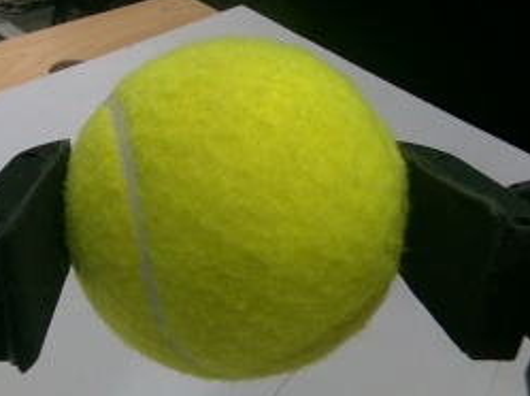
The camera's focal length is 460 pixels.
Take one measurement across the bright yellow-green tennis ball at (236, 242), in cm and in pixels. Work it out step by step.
Actual span ≈ 5.4 cm
Edges: (236, 39), (236, 377)
Span in pixels = 377 − 39 = 338 px
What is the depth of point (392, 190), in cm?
7.1
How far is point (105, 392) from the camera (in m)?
0.221
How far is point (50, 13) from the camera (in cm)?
195.0
